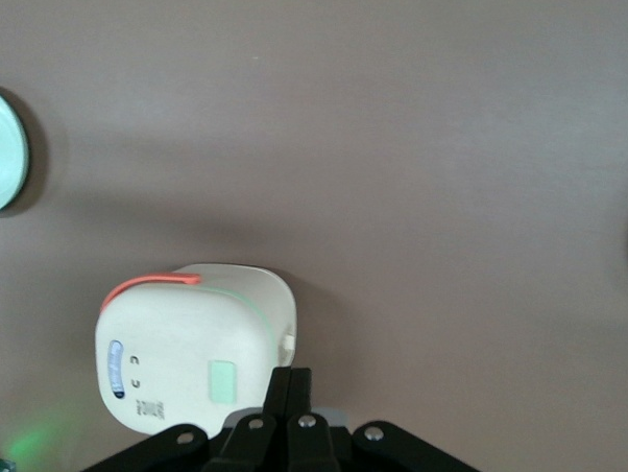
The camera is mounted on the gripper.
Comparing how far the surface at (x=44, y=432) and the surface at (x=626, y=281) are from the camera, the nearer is the surface at (x=626, y=281).
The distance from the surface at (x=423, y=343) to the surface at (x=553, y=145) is eleven inches.
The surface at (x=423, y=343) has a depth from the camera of twenty-one inches.
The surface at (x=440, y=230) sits twenty inches from the camera.
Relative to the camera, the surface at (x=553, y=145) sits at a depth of eighteen inches.
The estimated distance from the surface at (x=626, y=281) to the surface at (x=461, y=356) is eight inches.
